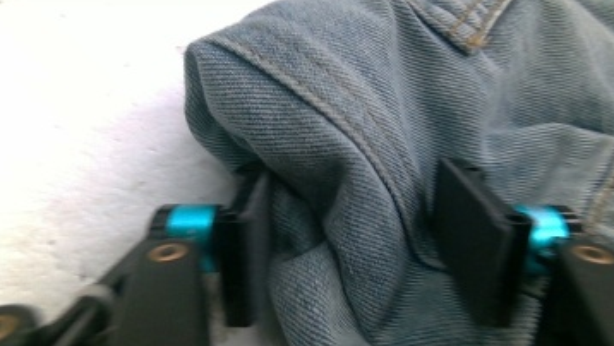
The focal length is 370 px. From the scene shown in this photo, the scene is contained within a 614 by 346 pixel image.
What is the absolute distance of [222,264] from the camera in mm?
72

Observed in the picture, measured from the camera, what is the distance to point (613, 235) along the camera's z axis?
0.309ft

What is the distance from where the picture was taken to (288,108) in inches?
2.95

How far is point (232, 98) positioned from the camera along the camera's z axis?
0.249ft

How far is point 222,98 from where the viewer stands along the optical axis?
76 millimetres

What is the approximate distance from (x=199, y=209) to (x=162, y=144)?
1.82 inches

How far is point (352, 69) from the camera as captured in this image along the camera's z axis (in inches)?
3.23

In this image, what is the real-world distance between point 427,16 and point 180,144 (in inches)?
3.12

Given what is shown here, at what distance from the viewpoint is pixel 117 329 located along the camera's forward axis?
4.8cm

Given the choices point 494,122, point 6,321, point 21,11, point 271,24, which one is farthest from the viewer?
point 21,11

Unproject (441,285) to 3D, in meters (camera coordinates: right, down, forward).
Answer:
(0.032, 0.027, 0.087)

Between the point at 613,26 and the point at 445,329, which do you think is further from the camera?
the point at 613,26

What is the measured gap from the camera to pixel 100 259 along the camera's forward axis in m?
0.09

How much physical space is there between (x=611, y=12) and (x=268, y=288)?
0.17m

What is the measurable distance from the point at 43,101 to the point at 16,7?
0.135 ft

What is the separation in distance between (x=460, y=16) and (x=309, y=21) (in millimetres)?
44

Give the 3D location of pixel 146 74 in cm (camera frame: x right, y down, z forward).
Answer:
(-5.3, -3.3, 12.7)

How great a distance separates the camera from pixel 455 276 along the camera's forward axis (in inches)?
3.29

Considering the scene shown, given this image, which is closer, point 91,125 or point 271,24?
point 271,24

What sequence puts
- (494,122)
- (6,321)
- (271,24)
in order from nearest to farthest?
(6,321), (271,24), (494,122)

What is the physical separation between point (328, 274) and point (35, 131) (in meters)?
0.09

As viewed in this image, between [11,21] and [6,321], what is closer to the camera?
[6,321]

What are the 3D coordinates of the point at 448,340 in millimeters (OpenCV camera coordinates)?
(31, 36, 78)
